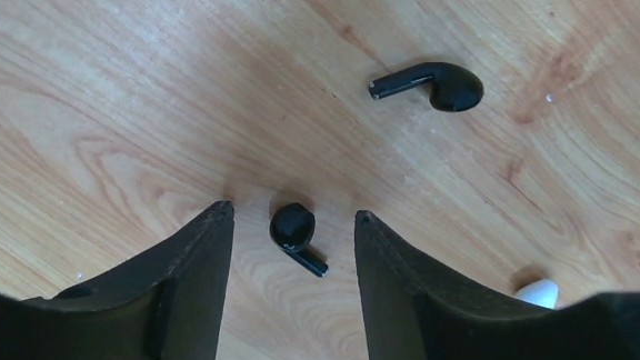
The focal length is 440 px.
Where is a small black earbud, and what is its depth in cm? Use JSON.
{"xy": [457, 88], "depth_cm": 12.6}
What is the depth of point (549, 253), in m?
0.166
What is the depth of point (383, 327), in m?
0.096
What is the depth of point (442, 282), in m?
0.084
